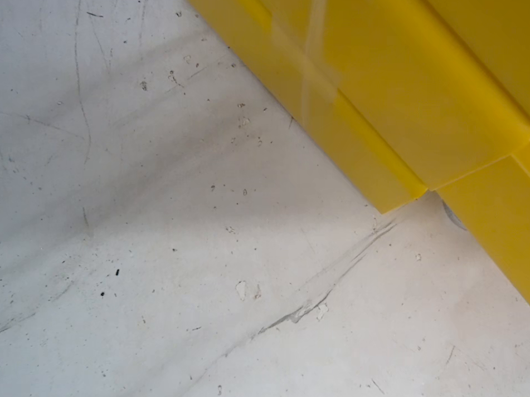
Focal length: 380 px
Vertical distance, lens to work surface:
0.254 metres.
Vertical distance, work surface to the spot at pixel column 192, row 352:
0.000 metres.
